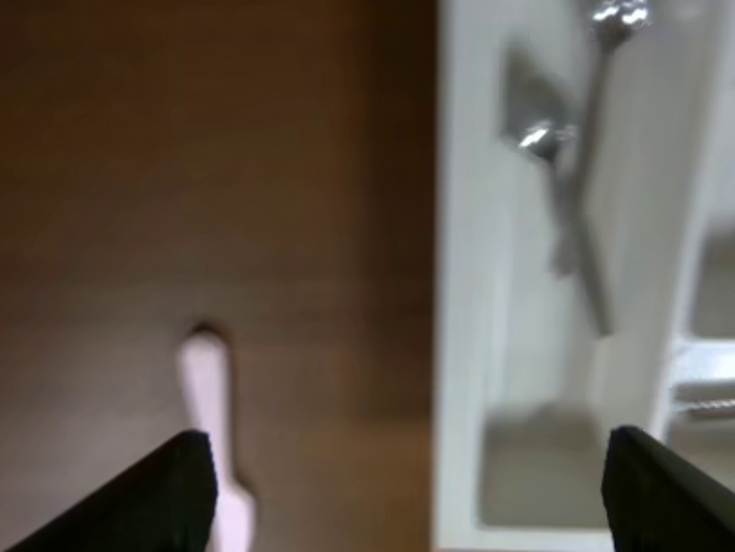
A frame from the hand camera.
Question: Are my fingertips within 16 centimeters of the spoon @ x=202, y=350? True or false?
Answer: False

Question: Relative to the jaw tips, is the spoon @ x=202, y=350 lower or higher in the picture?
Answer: Higher

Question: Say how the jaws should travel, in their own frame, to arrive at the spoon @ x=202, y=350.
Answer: 10.8 centimeters left / 10.4 centimeters down / 17.4 centimeters forward

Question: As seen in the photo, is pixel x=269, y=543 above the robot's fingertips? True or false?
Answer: False

